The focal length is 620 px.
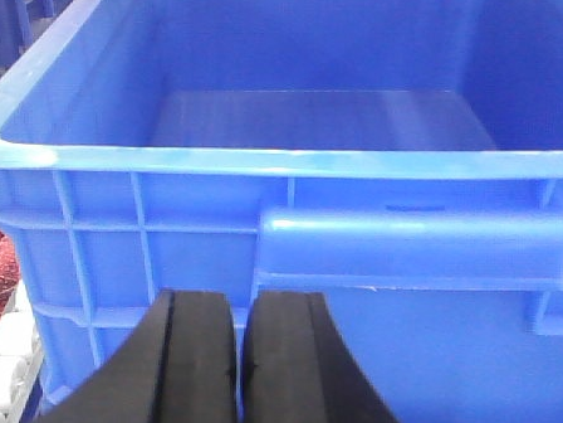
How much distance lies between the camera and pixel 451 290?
24.8cm

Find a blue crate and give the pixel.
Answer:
(336,147)

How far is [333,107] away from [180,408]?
0.540 metres

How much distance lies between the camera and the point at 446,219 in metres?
0.215

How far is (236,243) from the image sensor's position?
0.229 m

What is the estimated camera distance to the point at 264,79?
0.631 metres

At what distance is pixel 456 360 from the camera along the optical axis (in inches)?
10.74

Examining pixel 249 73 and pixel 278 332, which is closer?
pixel 278 332

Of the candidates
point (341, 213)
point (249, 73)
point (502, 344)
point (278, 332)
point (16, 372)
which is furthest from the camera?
point (249, 73)

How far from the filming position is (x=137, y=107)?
1.592 ft

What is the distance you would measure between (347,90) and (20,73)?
417mm

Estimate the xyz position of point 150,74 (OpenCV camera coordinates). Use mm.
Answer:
(-114, -119, 529)

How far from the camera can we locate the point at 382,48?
612 mm

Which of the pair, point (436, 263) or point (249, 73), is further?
point (249, 73)

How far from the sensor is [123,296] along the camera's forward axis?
248 millimetres

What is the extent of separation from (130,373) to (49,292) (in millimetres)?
177

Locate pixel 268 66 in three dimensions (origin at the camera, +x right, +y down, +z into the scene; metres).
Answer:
(-0.013, -0.146, 0.622)

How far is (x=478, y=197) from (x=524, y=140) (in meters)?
0.290
